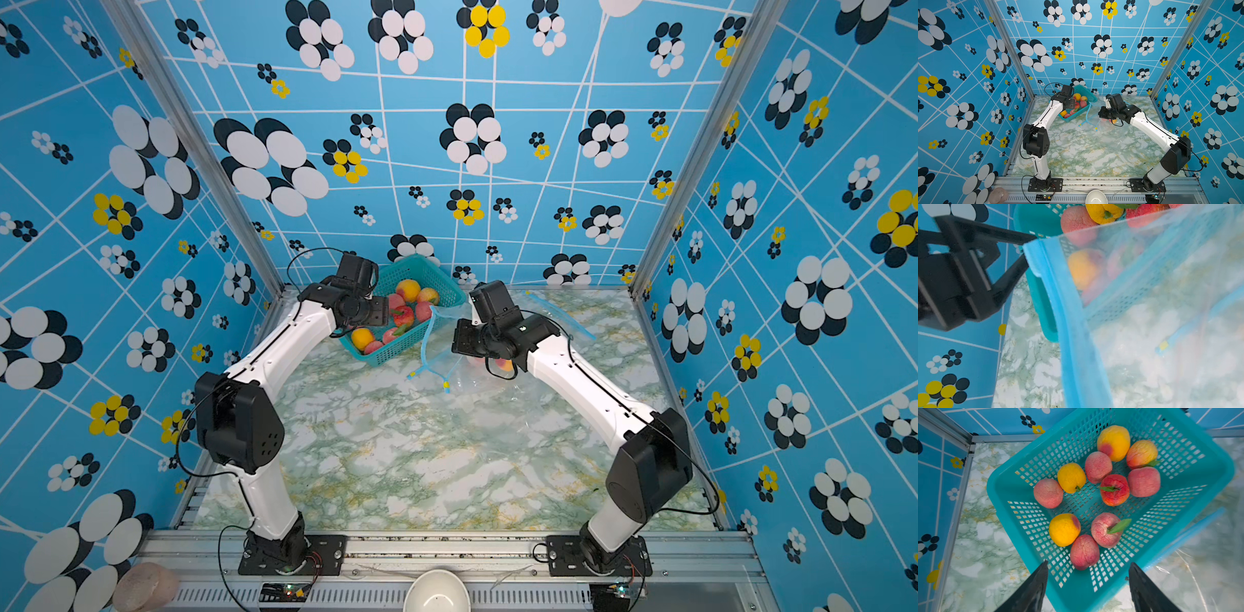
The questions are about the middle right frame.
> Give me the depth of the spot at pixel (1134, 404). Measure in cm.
I'd estimate 33.4 cm.
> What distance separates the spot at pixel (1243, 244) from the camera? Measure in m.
I'd say 0.274 m.
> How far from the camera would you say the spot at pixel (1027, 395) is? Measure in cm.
53.1 cm or so.
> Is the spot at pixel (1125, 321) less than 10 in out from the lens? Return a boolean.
False
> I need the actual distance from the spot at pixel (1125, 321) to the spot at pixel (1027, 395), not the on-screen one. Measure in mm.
Around 286 mm.
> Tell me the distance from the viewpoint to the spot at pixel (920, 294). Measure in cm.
About 21.0 cm from the camera.
